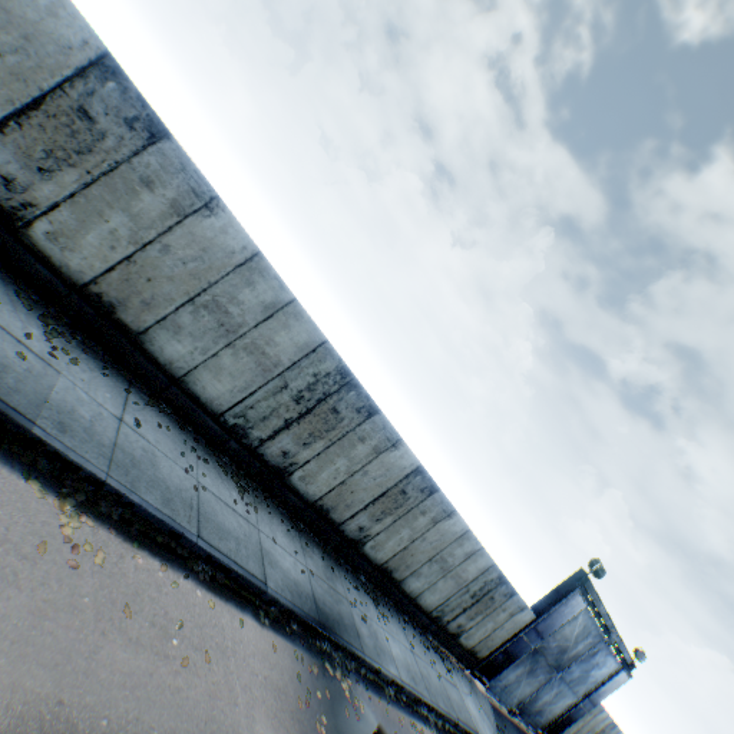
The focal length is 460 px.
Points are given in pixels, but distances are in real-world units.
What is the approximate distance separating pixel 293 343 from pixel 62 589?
569cm

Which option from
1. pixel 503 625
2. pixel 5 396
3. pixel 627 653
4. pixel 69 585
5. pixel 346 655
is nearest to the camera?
pixel 69 585

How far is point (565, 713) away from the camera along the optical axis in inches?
967

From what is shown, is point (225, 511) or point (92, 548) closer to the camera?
point (92, 548)

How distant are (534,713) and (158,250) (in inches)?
1061

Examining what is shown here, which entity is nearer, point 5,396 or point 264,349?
point 5,396

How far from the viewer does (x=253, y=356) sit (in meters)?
9.75

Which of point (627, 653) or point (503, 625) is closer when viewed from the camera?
point (503, 625)

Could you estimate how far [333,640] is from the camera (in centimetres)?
1015

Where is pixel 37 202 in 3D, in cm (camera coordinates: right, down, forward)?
(-522, -263, 734)

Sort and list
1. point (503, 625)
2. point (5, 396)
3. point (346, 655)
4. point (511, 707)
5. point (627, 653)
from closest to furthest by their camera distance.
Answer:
point (5, 396), point (346, 655), point (503, 625), point (511, 707), point (627, 653)

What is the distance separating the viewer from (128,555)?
6.53 metres

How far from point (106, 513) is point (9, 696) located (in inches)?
99.4

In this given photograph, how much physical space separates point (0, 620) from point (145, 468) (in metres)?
3.21

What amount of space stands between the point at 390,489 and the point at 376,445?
1.71m

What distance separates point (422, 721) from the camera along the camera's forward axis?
1215 cm

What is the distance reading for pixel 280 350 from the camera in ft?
32.4

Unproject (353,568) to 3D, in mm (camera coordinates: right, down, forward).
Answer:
(-375, 5780, 13807)

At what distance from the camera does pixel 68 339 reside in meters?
7.90

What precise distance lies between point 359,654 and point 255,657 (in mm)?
3863

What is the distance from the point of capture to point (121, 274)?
8.22 meters

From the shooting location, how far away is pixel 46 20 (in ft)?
20.7

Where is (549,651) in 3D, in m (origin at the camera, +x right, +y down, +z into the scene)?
(8.09, 12.46, 20.89)
